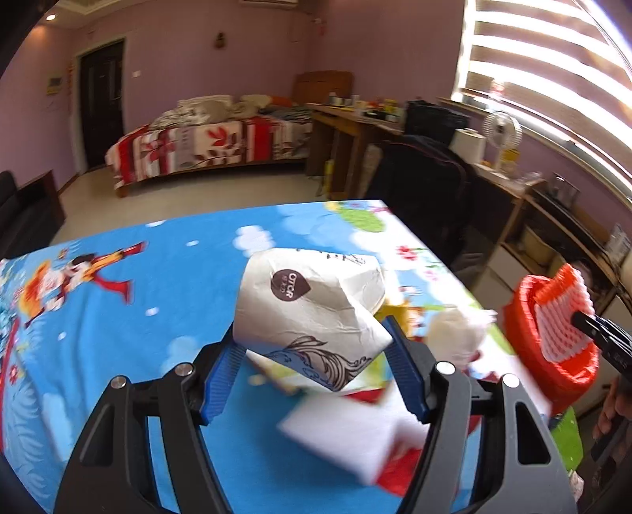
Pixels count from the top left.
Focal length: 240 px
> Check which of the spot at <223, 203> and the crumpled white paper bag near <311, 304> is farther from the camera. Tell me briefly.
The spot at <223, 203>, I'd say.
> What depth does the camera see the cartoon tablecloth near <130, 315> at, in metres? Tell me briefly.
0.25 meters, roughly.
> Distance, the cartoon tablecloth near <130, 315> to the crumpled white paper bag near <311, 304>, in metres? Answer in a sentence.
It comes to 0.29 meters.
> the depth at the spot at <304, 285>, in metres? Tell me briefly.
0.09 meters.
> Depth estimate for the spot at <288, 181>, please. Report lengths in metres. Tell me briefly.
2.13 meters from the camera.
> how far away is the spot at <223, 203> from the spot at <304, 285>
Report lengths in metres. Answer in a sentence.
The distance is about 1.83 meters.
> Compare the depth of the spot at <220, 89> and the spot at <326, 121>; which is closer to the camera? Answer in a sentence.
The spot at <326, 121> sits closer.
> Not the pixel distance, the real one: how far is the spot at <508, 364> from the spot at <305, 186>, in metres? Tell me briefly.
About 2.04 meters.
